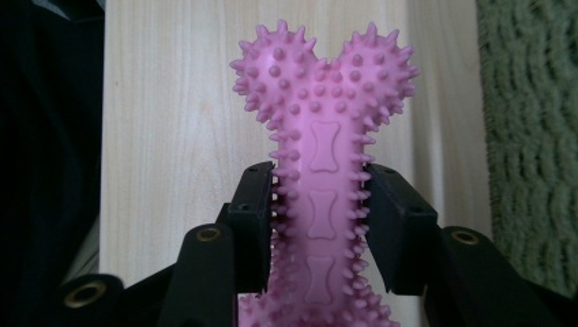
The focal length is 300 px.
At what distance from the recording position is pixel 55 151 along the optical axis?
0.25 m

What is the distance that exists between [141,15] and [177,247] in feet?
0.52

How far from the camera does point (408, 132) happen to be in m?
0.18

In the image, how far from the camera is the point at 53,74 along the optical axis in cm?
26.5

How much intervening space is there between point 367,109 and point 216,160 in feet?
0.43

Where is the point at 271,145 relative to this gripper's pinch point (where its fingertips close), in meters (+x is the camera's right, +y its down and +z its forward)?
(-0.019, -0.018, 0.073)

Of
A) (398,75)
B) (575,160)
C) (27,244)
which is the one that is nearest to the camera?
(398,75)

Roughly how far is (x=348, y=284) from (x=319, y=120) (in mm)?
43

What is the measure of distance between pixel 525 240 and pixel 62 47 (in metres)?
0.38

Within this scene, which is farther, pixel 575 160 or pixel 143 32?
pixel 143 32

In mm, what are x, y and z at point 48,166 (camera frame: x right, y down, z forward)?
(-204, 3, 250)

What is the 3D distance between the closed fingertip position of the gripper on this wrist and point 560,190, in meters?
0.11

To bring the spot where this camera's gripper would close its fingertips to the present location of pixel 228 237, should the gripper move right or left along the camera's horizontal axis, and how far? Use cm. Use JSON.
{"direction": "left", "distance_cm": 2.2}

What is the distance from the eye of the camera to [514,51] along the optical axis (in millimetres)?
152

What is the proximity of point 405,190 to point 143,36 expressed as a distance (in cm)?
20.0

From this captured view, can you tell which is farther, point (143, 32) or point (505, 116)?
point (143, 32)

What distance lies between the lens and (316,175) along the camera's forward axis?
7.5 centimetres

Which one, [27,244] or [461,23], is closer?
[461,23]

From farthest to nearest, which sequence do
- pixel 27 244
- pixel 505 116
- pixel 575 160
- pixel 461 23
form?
pixel 27 244 > pixel 461 23 > pixel 505 116 > pixel 575 160

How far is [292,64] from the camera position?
74 mm

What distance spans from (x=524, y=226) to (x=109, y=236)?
0.768 ft

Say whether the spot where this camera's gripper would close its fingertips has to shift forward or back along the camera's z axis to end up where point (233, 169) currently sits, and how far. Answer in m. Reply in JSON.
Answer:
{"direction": "forward", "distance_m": 0.073}

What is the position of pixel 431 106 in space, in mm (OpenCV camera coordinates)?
(87, -34, 180)

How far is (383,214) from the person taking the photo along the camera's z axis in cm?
7.7

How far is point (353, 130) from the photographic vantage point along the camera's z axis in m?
0.07

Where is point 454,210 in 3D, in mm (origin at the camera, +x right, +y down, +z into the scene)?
(97, 28, 173)

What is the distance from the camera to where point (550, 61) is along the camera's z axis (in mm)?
132
